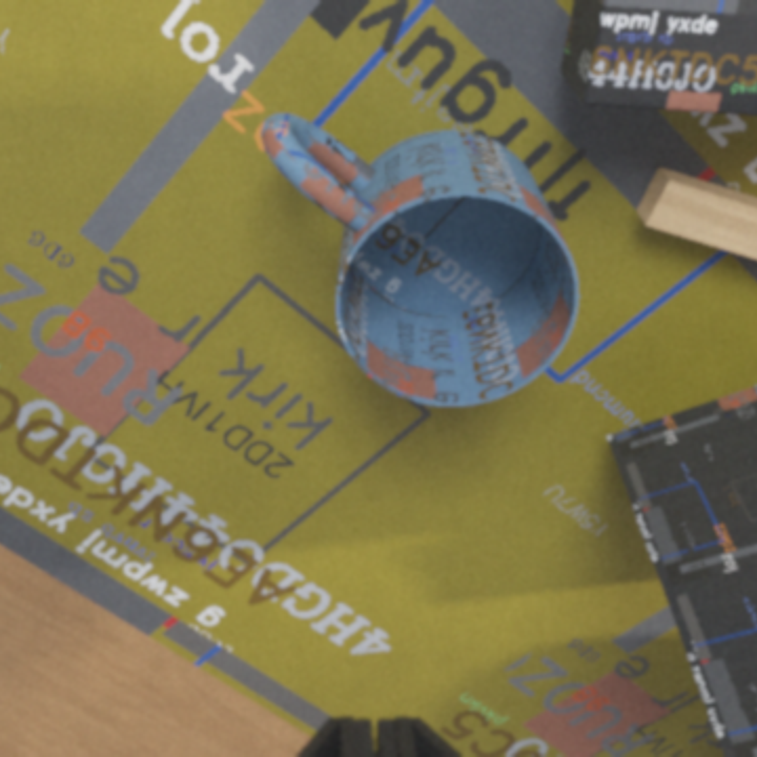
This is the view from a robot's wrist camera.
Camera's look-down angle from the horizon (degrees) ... 58
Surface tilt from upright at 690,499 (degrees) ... 0
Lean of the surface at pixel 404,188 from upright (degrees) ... 1
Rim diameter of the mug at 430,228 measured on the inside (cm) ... 7.3
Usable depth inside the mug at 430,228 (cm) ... 6.1
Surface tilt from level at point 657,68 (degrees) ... 0
